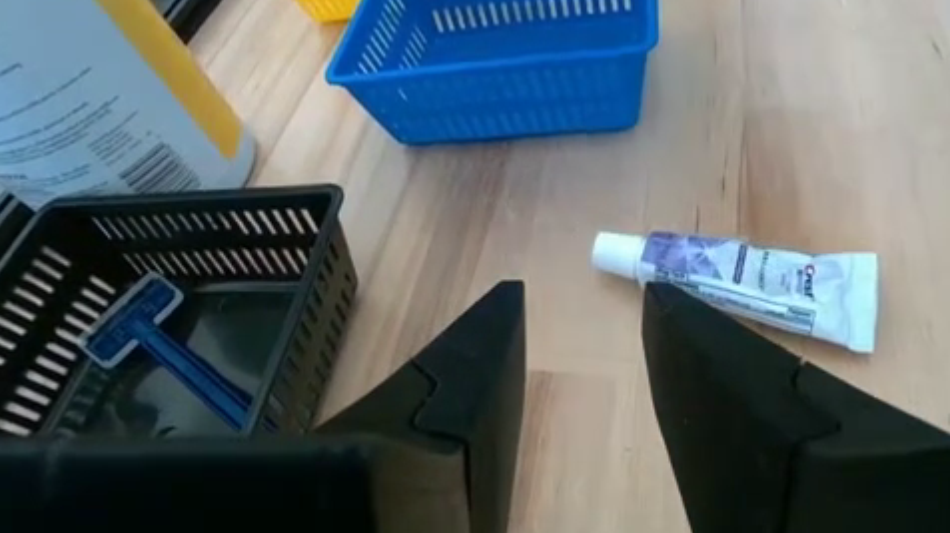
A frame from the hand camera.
Bucketing x into two bins where bin 0 is the right half, which does the blue razor at 126,328 fall in, column 1 or column 0? -> Column 1.
Which image direction, right or left, takes a centred tool toward the black slotted plastic basket at 6,380? -> Left.
